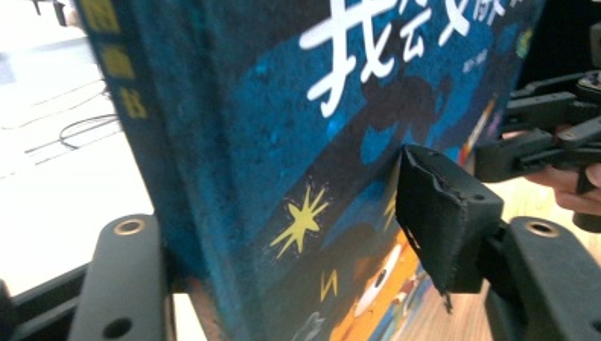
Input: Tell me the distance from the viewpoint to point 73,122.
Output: About 168.7 centimeters
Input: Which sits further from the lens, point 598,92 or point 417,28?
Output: Point 598,92
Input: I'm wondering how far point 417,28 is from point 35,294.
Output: About 10.1 centimeters
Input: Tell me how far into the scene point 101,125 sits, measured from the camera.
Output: About 167.2 centimeters
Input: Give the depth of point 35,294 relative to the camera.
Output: About 6.1 centimeters
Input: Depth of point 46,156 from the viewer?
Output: About 144.4 centimeters
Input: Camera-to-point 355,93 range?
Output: About 7.3 centimeters
